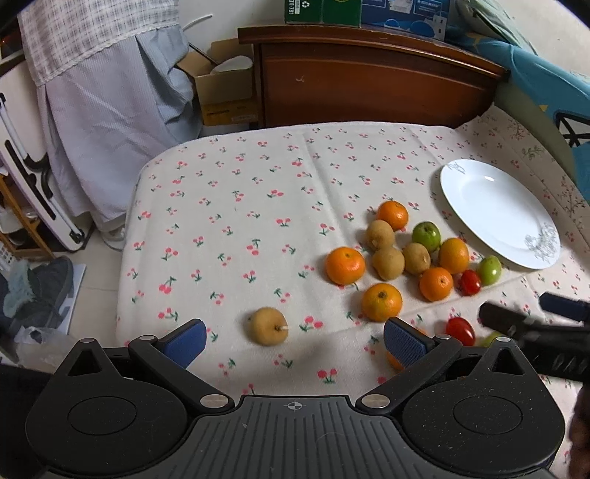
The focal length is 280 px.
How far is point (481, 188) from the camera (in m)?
0.321
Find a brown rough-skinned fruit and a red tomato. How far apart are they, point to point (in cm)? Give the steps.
Brown rough-skinned fruit: at (379, 235), depth ≈ 23.9 cm
Red tomato: at (460, 328), depth ≈ 18.6 cm
Difference in the image plane ≈ 9.4 cm
Depth difference = 23.9 - 18.6 = 5.3 cm
Distance = √(difference in the image plane² + depth difference²) = √(9.4² + 5.3²) = 10.8 cm
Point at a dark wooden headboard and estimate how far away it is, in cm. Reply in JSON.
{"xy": [316, 73], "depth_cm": 37.9}
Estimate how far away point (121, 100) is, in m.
0.400
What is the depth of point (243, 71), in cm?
47.1
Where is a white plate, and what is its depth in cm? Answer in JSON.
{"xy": [507, 217], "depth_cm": 28.9}
